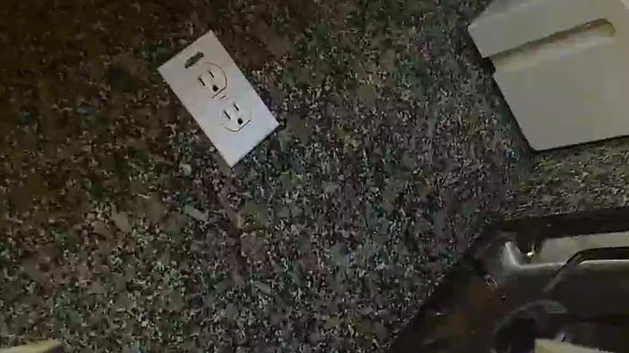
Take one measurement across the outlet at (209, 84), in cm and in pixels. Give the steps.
True span ≈ 11.1 cm
Opposite edges: (184, 50), (254, 145)
Span in the image = √((254 − 184)² + (145 − 50)²) = 118 px
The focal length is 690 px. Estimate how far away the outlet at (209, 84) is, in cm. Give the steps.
Distance from the camera = focal length × true span / span in the image = 690 × 11.1 / 118 = 64.9 cm
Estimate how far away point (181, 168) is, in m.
0.615
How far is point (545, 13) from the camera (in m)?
0.718
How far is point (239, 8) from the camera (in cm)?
66.6
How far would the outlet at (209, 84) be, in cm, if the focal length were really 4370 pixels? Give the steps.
Distance from the camera = focal length × true span / span in the image = 4370 × 11.1 / 118 = 411.1 cm
